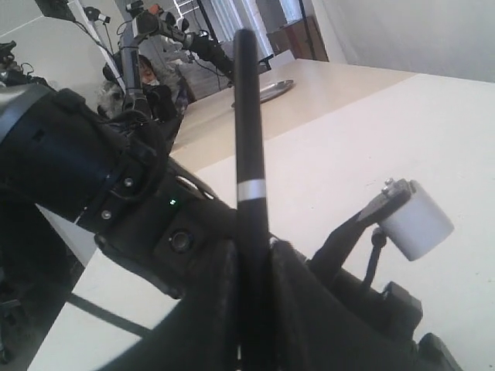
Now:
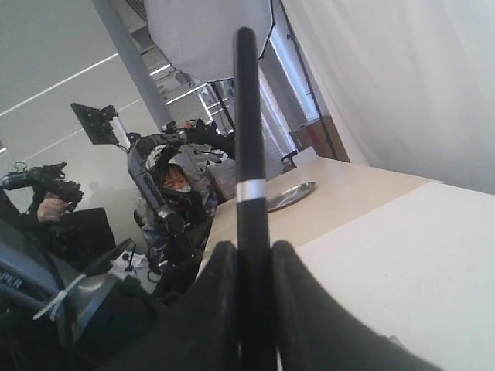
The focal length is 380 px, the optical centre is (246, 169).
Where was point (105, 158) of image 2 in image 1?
[64, 46]
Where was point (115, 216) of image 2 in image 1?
hidden
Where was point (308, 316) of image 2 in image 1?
on the gripper
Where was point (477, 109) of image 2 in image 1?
out of view
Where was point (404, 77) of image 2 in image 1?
out of view
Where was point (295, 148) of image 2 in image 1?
[271, 52]
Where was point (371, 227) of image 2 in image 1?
[349, 117]
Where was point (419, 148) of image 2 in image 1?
[405, 45]
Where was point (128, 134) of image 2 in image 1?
[85, 8]
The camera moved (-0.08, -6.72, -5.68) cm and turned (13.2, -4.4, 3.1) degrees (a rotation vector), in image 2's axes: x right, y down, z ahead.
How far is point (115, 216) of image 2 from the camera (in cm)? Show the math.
Same point in image 1: hidden, so can't triangulate
Depth by eye ≈ 315.4 cm
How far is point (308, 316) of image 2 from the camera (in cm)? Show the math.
Same point in image 1: it moves with the camera, so can't triangulate
Depth by eye ≈ 7.6 cm
